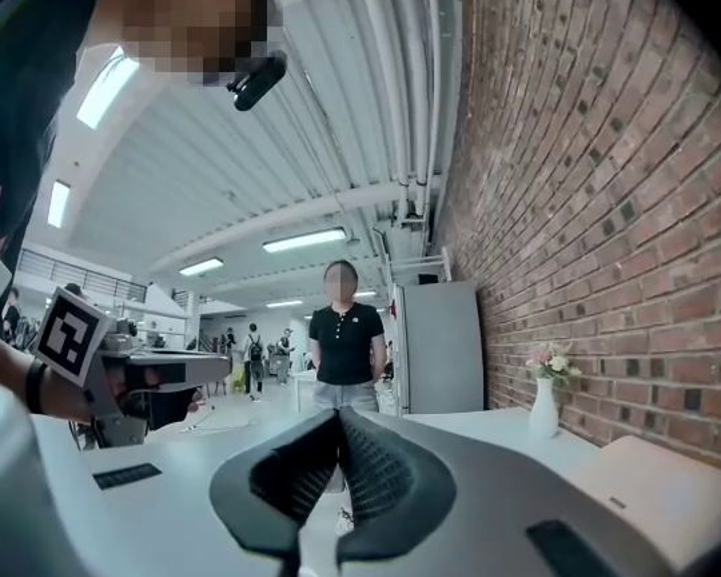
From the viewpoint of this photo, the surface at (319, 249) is 3.57 m away.
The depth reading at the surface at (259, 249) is 3.33 m.
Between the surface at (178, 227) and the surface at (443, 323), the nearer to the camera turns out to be the surface at (443, 323).
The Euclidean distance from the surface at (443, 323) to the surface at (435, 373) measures 0.34 m.
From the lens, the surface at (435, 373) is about 1.25 m away.
